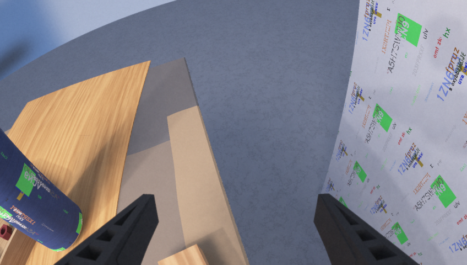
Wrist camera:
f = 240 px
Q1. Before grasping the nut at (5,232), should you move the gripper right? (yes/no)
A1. no

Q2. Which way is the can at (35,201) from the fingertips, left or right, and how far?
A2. 5.8 inches to the left

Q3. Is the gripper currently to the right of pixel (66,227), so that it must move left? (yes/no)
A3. yes

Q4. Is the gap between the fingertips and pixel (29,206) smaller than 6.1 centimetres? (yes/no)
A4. no

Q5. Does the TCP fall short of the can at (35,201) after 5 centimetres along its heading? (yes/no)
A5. no

